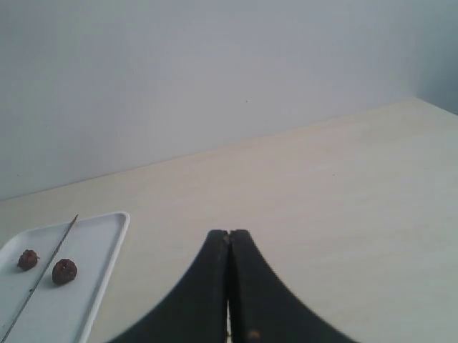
What's the hand-relative offset to the tray near <59, 314>, in millimetres?
Answer: Left: 181mm, then down: 225mm, then forward: 206mm.
